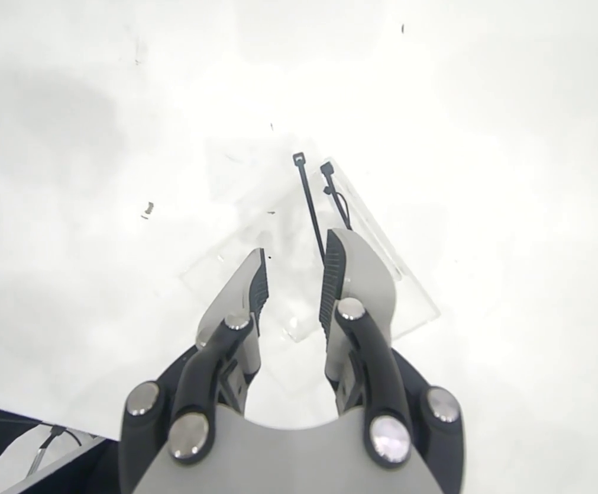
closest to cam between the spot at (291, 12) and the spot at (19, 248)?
the spot at (291, 12)
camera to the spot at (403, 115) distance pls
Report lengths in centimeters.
Somewhere near 14.0 cm.
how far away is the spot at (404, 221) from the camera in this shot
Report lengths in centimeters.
Maybe 15.5 cm.
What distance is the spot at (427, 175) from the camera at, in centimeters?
The spot at (427, 175) sits about 14.8 cm away.
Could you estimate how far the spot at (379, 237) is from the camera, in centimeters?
Its depth is about 15.8 cm.
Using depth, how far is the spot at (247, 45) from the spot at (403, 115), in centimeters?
About 8.8 cm.
